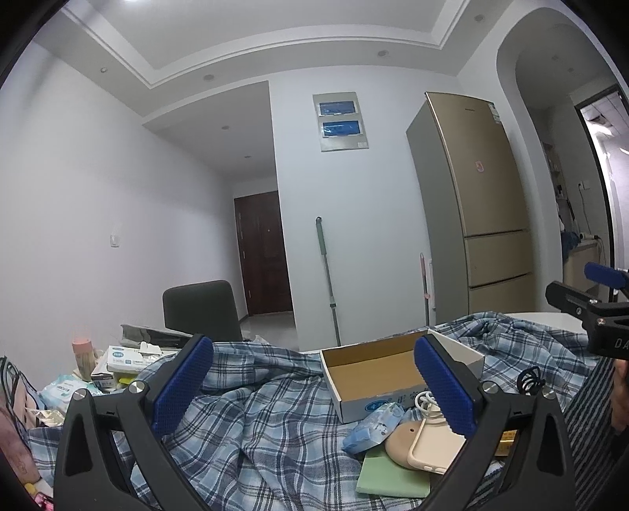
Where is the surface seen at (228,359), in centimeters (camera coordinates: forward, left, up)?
(36.7, 14.4, -15.9)

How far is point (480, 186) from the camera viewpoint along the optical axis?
3.192ft

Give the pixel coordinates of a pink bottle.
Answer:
(83, 353)

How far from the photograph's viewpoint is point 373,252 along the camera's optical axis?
1.513 m

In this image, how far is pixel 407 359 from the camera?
42.3cm

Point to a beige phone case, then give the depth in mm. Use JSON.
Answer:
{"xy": [432, 448], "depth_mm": 163}

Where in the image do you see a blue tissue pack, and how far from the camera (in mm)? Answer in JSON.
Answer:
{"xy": [373, 426], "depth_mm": 211}

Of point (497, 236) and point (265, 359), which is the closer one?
point (265, 359)

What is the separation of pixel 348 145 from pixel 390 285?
0.987 m

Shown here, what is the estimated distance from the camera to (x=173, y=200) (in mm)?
2245

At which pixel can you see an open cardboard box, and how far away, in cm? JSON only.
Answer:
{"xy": [373, 373], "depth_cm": 39.5}

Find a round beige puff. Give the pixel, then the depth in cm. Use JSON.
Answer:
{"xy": [400, 440], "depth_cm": 19.1}

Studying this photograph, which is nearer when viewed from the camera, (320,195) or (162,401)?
(162,401)

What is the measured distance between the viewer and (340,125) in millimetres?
1489

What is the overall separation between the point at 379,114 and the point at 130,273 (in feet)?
7.431

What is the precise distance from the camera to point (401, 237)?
1.502 meters

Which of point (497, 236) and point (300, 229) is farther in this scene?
point (300, 229)

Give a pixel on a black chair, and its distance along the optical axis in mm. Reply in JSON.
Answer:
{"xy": [201, 309], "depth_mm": 1001}

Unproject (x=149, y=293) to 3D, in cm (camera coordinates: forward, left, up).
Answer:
(173.3, 142.5, -24.5)

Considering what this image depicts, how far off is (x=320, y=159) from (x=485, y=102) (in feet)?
3.902

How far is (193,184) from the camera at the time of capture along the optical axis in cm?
270.4

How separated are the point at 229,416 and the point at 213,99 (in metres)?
2.260

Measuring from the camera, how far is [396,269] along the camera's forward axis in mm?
1508
